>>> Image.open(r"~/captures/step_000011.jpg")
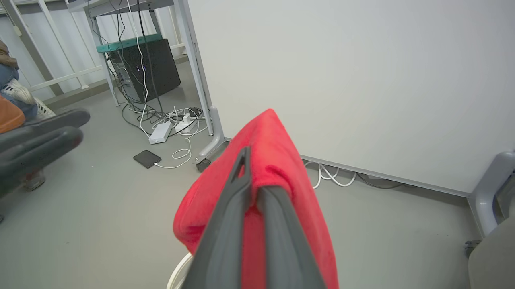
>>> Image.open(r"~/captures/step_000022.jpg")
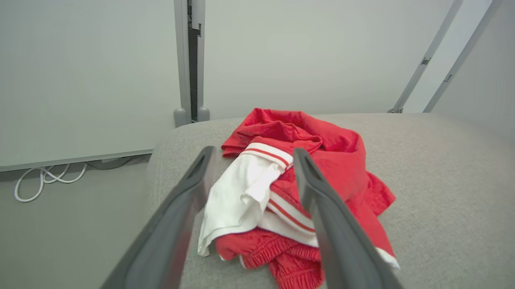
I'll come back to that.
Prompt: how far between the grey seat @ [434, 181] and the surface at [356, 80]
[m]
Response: 0.649 metres

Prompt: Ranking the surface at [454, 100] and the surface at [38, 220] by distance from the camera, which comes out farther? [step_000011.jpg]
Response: the surface at [38, 220]

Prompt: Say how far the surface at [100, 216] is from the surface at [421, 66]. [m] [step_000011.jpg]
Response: 1.163 metres

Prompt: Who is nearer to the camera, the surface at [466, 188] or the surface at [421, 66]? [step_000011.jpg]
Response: the surface at [421, 66]

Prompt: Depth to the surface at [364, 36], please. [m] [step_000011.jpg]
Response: 0.481 metres

